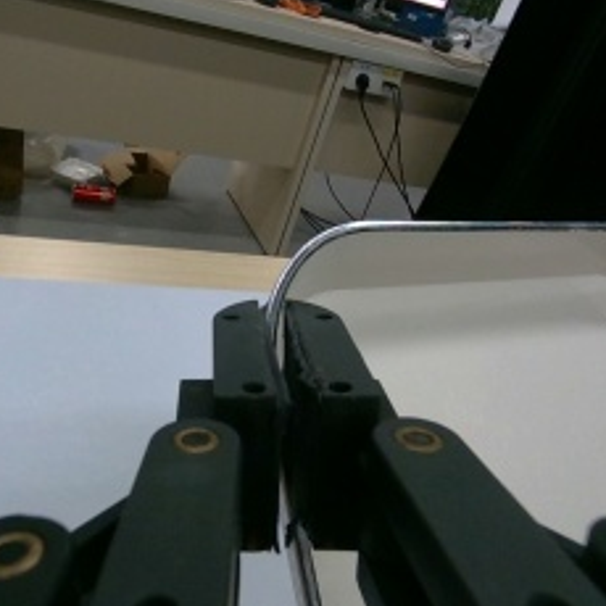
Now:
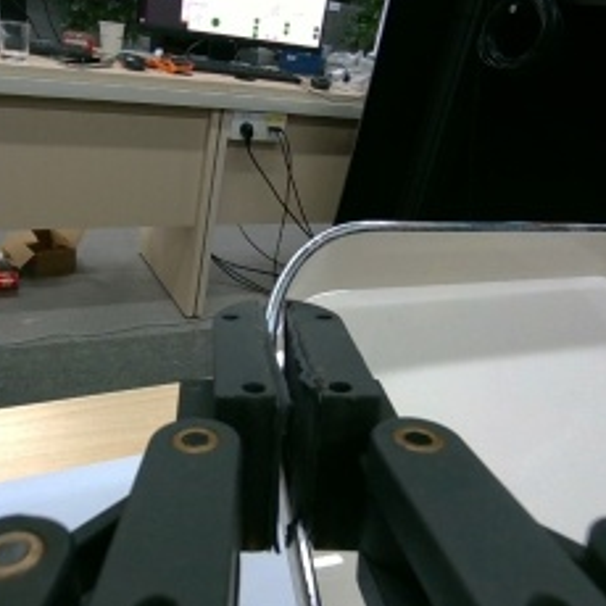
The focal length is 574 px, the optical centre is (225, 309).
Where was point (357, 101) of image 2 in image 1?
[478, 68]
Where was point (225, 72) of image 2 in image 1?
[350, 21]
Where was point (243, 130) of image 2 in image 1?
[359, 81]
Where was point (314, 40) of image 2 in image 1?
[442, 1]
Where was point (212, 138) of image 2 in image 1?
[327, 84]
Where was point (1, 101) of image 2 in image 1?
[140, 18]
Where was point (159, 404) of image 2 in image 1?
hidden
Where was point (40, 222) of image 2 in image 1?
[153, 141]
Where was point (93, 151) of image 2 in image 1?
[214, 80]
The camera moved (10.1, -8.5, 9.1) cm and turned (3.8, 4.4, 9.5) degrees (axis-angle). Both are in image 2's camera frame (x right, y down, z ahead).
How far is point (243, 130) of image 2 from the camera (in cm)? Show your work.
In image 1: (359, 81)
Lens distortion: small
Corrected for the turn = (359, 81) rotated by (-3.8, -4.4, -9.5) degrees = (276, 112)
Parallax in x = 276 − 243 = 33 px
Pixels from centre = 276 − 225 = 51 px
Depth = (focal length × move right − pixels from centre × move ahead) / parallax = (574 × 10.1 − 51 × 9.1) / 33 = (5797.4 − 464.1) / 33 = 5333.3 / 33 = 161.6 cm
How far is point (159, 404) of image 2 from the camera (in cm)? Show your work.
In image 1: hidden, so can't triangulate
Depth by eye ≈ 44.8 cm
